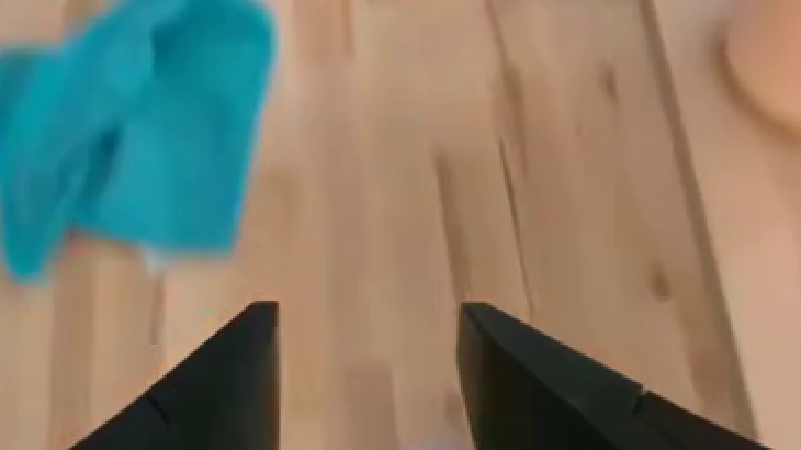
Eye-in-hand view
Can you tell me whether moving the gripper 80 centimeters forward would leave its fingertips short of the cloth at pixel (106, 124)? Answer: No
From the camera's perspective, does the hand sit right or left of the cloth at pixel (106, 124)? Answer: Right
